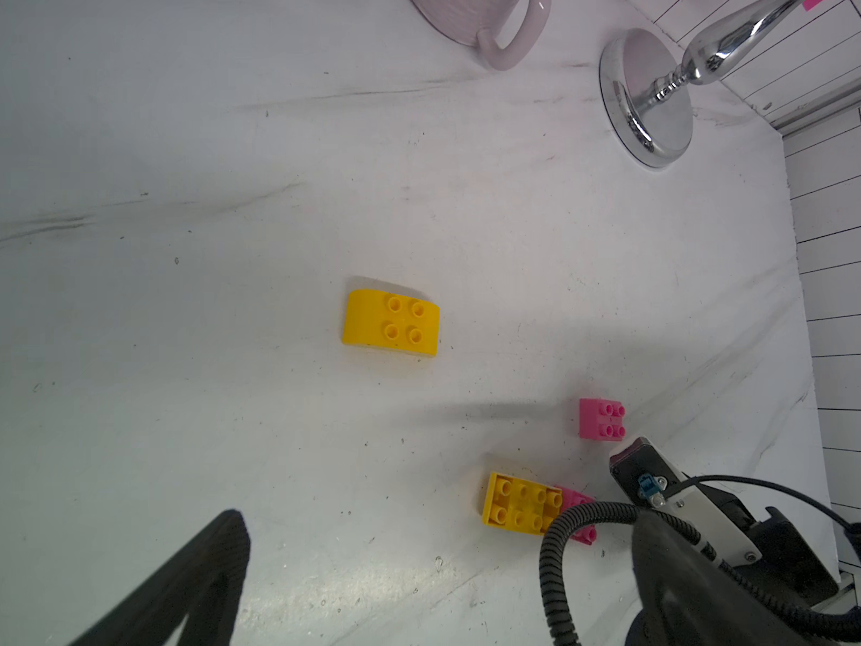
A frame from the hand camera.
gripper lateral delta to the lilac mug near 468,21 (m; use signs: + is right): 0.021
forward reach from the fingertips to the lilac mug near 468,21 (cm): 28.4
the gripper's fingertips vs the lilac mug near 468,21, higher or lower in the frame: lower
